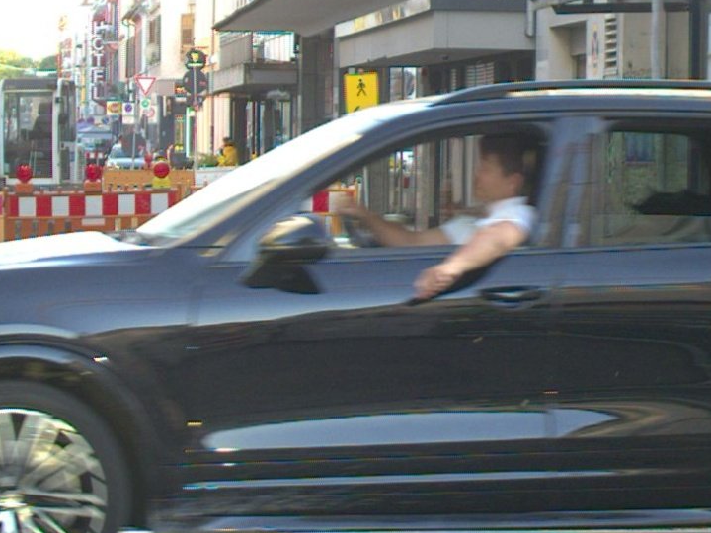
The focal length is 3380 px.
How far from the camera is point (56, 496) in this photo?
10.7 metres

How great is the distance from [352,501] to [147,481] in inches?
26.2

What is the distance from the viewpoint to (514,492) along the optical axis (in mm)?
10887

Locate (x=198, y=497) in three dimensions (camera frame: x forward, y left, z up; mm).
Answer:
(11031, 511, -750)

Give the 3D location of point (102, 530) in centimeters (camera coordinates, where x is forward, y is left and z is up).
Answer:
(1078, 81, -84)

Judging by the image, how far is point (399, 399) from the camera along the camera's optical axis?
1080 centimetres

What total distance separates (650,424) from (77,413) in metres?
1.84

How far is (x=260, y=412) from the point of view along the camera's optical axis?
10778mm

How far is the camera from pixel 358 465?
10820 mm

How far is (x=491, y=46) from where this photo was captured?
44048 mm

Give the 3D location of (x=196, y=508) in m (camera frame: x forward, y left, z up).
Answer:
(10.74, 0.51, -0.76)

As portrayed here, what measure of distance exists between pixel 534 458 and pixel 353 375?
2.12 feet

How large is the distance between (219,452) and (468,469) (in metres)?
0.80

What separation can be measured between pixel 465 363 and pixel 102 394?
1.17 metres

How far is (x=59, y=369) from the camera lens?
1073 centimetres

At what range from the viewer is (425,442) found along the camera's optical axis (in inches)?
429

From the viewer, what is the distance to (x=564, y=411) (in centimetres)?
1086

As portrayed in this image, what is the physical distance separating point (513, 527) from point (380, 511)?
1.42 ft
